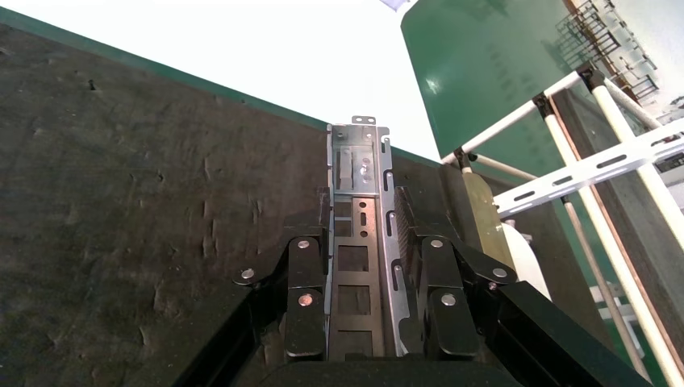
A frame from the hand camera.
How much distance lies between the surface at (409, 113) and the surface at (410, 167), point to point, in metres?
~0.255 metres

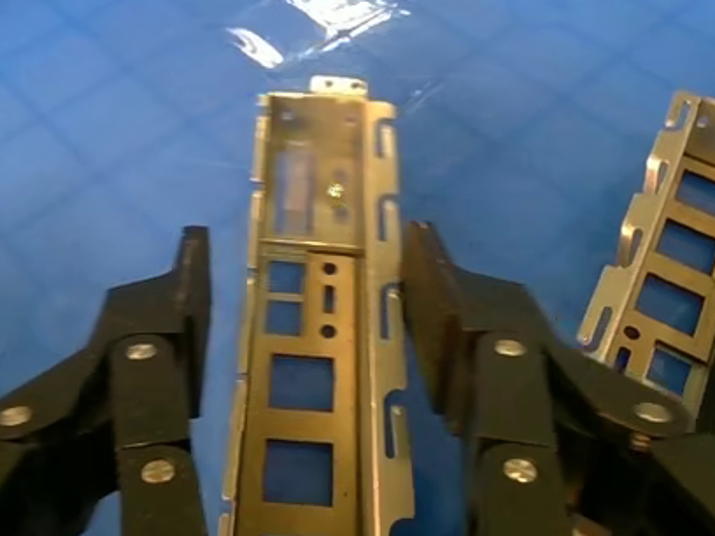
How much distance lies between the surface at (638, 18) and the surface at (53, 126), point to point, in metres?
~0.197 metres

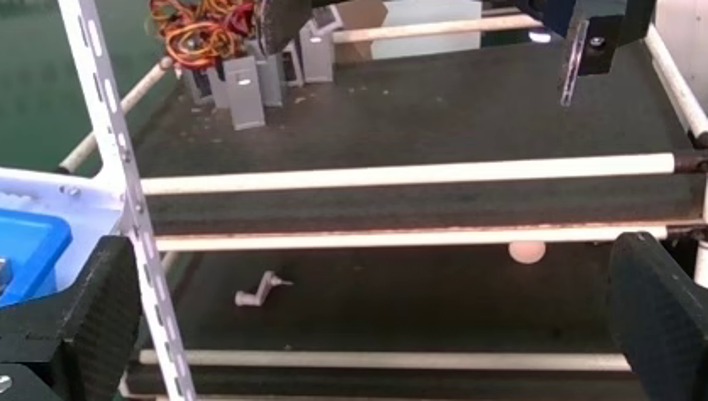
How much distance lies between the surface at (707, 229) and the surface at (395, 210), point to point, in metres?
~0.455 metres

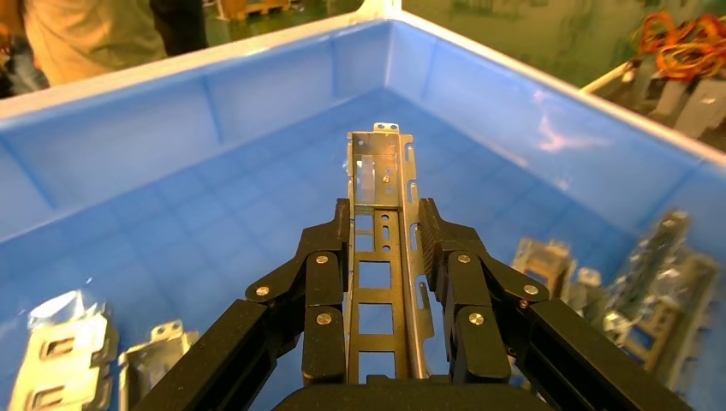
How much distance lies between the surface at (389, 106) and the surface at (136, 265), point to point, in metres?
~0.262 metres

